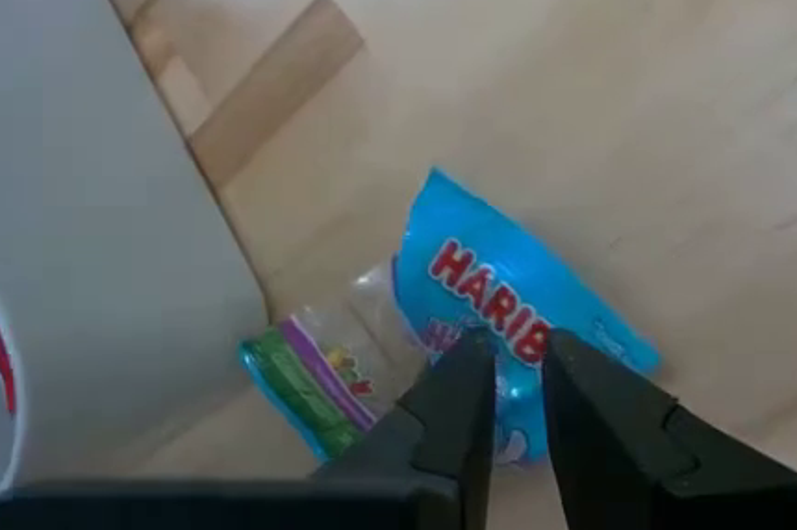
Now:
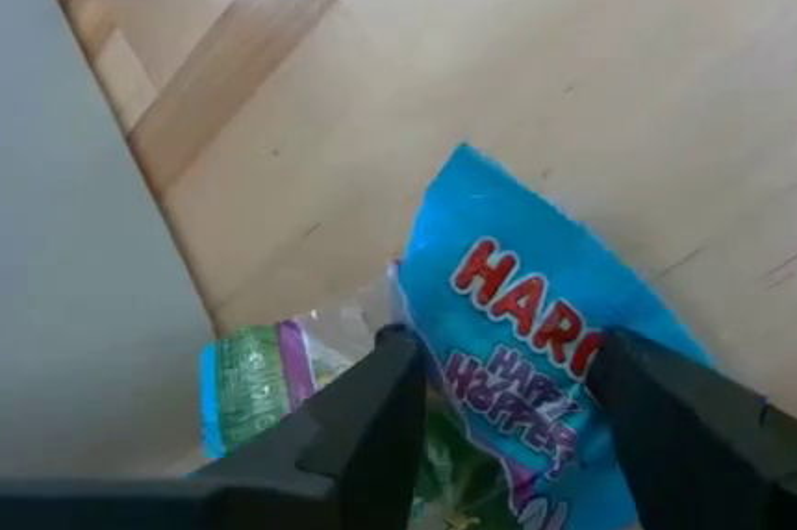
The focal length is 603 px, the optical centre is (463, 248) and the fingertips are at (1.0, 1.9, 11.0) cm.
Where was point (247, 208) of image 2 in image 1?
[289, 202]
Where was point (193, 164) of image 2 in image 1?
[244, 166]
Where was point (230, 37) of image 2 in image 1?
[275, 68]
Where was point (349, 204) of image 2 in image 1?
[369, 200]
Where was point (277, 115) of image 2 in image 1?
[313, 130]
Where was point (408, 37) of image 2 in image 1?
[421, 76]
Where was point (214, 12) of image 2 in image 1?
[260, 47]
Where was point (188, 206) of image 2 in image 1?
[239, 197]
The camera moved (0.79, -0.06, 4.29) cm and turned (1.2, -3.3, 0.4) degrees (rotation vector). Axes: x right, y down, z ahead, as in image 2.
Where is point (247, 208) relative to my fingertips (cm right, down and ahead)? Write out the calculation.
In image 1: (289, 202)
Lens distortion: small
Without the rotation = (289, 202) rotated by (-1.2, 3.3, -0.4) degrees = (326, 216)
Parallax in x = 326 - 247 = 79 px
Pixels from centre = 326 - 463 = -137 px
Depth = (focal length · move right - pixels from centre · move ahead) / parallax = (603 · 0.79 - (-137) · 4.29) / 79 = (476.37 - (-587.73)) / 79 = 1064.1 / 79 = 13.5 cm
Right of the camera = (x - centre x) · depth / focal length = (247 - 463) · 13.5 / 603 = -4.8 cm
Down from the camera = (y - centre y) · depth / focal length = (208 - 248) · 13.5 / 603 = -0.9 cm
From the fingertips = (right, down, depth) - fingertips = (-4.8, -0.9, 13.5) - (1.0, 1.9, 11.0) = (-5.8, -2.8, 2.5) cm
Between the fingers? no
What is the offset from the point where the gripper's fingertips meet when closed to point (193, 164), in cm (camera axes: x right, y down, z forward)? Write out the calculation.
In image 1: (244, 166)
Lens distortion: small
Without the rotation = (244, 166) rotated by (-1.2, 3.3, -0.4) degrees = (283, 182)
Parallax in x = 283 - 193 = 90 px
Pixels from centre = 283 - 463 = -180 px
Depth = (focal length · move right - pixels from centre · move ahead) / parallax = (603 · 0.79 - (-180) · 4.29) / 90 = (476.37 - (-772.2)) / 90 = 1248.57 / 90 = 13.9 cm
Right of the camera = (x - centre x) · depth / focal length = (193 - 463) · 13.9 / 603 = -6.2 cm
Down from the camera = (y - centre y) · depth / focal length = (164 - 248) · 13.9 / 603 = -1.9 cm
From the fingertips = (right, down, depth) - fingertips = (-6.2, -1.9, 13.9) - (1.0, 1.9, 11.0) = (-7.2, -3.8, 2.9) cm
Between the fingers? no
